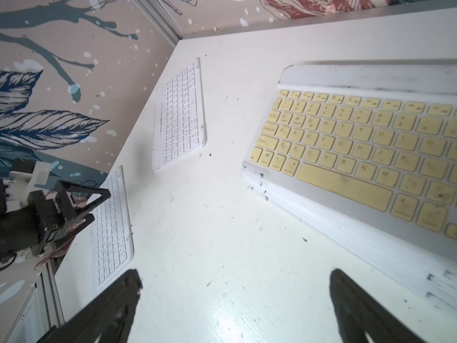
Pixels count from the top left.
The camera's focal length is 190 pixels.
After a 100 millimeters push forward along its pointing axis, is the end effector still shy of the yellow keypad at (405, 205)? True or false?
false

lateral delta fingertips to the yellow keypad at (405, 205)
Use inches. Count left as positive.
-5.5

